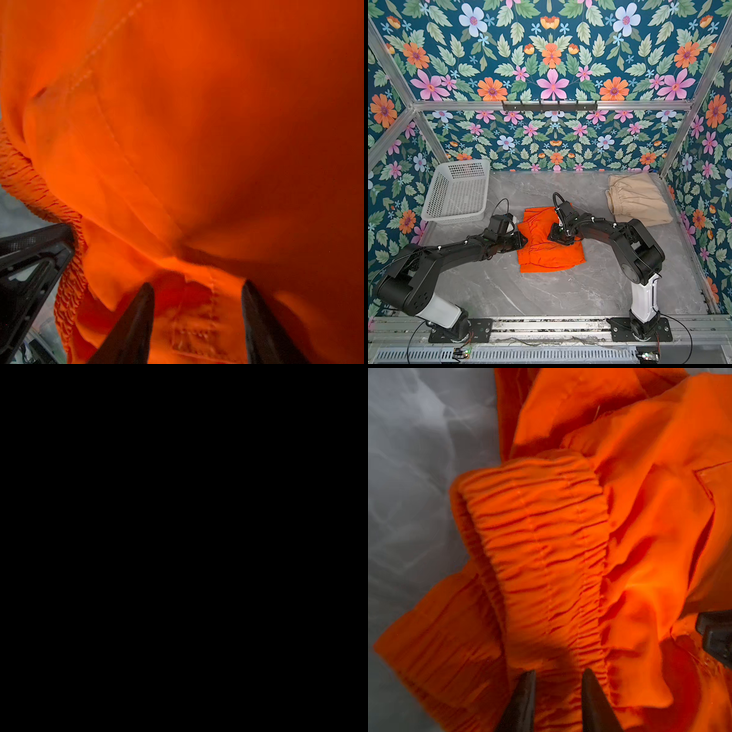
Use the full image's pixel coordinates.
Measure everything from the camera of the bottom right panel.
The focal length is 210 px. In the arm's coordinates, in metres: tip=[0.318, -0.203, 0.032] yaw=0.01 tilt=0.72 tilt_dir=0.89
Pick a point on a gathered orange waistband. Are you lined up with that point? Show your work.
Gathered orange waistband: at (530, 539)
Going straight down, the gripper lands at: (557, 682)
Error right in the picture ≈ -0.019 m
Error up in the picture ≈ 0.056 m
Picture right, in the arm's axes = (cos(yaw), sin(yaw)) = (cos(0.01), sin(0.01)) = (1.000, 0.010)
Picture up, in the arm's axes = (-sin(yaw), cos(yaw)) = (-0.010, 1.000)
Move = error right × picture right + error up × picture up = -0.019 × (1.000, 0.010) + 0.056 × (-0.010, 1.000) = (-0.020, 0.056) m
Goal = tip + move = (0.318, -0.203) + (-0.020, 0.056) = (0.298, -0.147) m
Distance to move = √((-0.020)² + 0.056²) = 0.059 m
Lined up (within 0.02 m)? 0.059 ≥ 0.02, so no
